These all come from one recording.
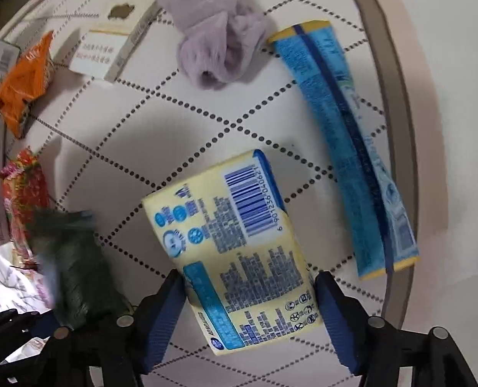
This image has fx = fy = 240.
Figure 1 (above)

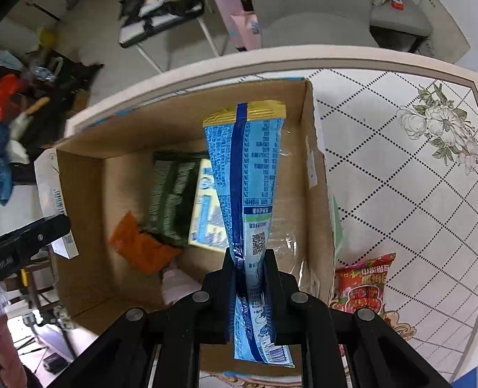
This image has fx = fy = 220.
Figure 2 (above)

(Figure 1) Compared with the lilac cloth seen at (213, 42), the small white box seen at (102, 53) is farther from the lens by 1.3 inches.
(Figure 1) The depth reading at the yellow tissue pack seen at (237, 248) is 3.9 inches.
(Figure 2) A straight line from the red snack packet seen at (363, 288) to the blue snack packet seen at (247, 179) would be 8.6 inches long.
